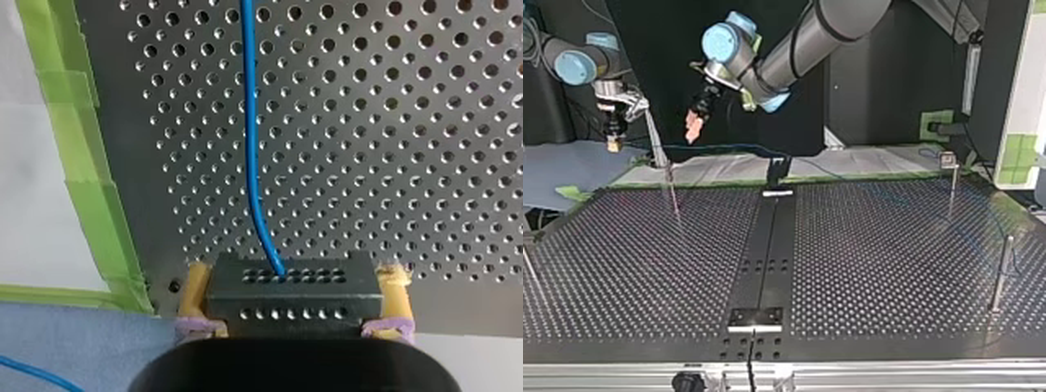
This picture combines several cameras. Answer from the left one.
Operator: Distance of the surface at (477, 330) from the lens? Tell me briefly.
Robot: Roughly 0.416 m.
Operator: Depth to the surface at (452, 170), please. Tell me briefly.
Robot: Around 0.341 m.
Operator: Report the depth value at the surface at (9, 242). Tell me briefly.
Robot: The camera is 0.477 m from the surface at (9, 242).
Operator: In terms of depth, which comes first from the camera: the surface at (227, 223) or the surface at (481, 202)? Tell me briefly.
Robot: The surface at (481, 202).
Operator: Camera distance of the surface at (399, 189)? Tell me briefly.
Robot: I'd estimate 0.362 m.
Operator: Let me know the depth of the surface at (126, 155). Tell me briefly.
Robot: Depth: 0.390 m.
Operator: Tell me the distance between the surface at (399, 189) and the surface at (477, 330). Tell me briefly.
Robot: Roughly 0.158 m in a straight line.
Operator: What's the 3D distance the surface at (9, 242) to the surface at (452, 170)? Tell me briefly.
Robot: About 0.400 m apart.
